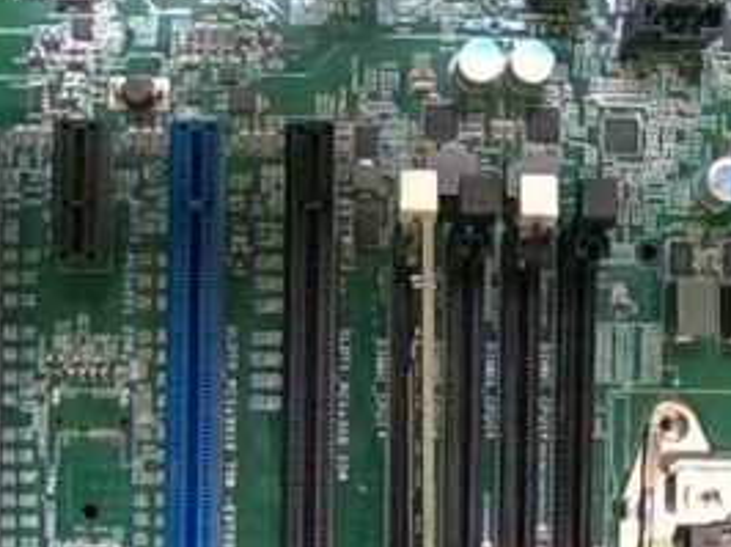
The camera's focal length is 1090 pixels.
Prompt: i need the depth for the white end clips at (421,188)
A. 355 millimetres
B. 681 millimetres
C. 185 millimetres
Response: C. 185 millimetres

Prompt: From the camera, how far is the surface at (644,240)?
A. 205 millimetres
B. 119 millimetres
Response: A. 205 millimetres

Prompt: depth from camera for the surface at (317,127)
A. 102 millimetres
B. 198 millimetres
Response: B. 198 millimetres

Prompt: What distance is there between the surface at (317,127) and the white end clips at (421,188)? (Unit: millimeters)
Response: 25 millimetres

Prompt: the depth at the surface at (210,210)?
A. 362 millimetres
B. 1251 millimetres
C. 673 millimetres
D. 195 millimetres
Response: D. 195 millimetres

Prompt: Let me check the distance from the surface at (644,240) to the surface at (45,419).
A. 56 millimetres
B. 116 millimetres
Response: B. 116 millimetres

